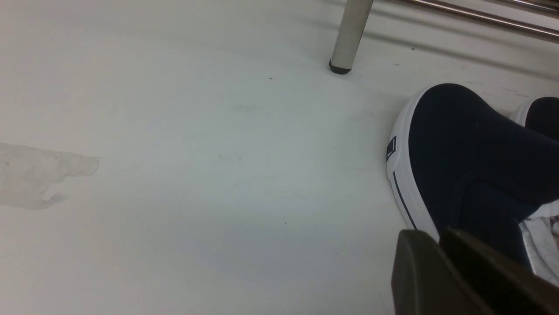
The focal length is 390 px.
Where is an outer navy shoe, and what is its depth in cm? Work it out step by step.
Pixel: (472, 165)
Edges: (390, 136), (542, 204)
Span in the image = √((542 − 390)² + (204 − 136)²) = 167 px
True span ≈ 11.4 cm
Depth = focal length × true span ÷ span in the image = 390 × 11.4 ÷ 167 = 26.6 cm
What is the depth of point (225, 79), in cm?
34.2
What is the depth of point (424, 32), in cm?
47.5
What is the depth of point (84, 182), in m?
0.25
